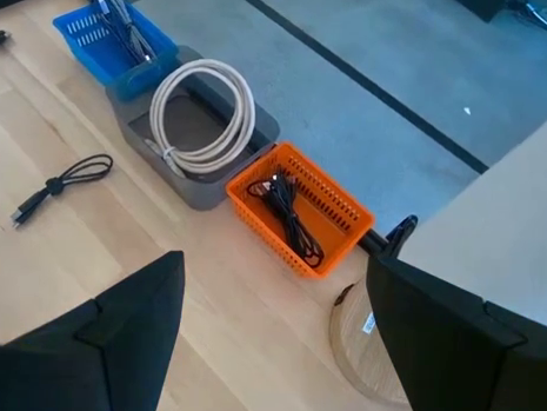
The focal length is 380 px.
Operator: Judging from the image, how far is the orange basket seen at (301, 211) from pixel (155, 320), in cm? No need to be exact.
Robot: Close to 44 cm.
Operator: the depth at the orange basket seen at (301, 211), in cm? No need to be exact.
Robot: Depth: 51 cm.
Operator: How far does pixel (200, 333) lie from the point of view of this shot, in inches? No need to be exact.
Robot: Roughly 17 in from the viewpoint.
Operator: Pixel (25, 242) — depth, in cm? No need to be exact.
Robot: About 42 cm.
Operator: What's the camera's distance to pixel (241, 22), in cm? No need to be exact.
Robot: The camera is 195 cm from pixel (241, 22).
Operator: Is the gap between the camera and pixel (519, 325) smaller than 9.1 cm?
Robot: Yes.
